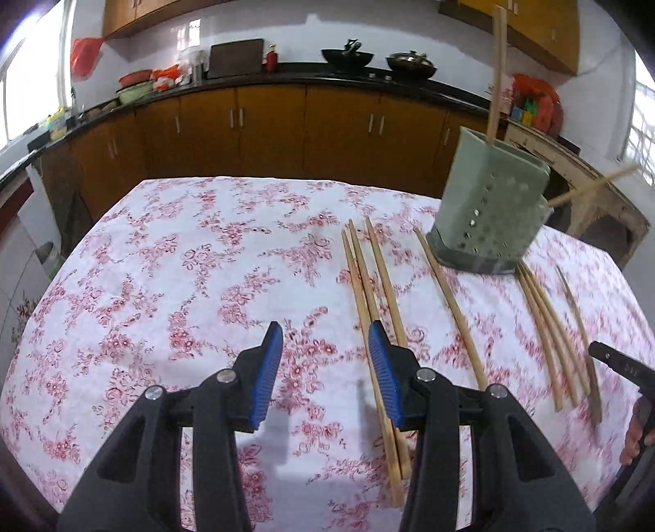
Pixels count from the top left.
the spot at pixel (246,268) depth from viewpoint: 23.6 cm
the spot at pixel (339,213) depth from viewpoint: 31.5 cm
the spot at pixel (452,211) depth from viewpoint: 23.5 cm
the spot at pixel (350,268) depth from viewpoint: 24.7 cm
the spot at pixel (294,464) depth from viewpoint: 12.0 cm
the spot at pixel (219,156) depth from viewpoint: 132.6 cm
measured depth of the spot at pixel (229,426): 6.0 cm
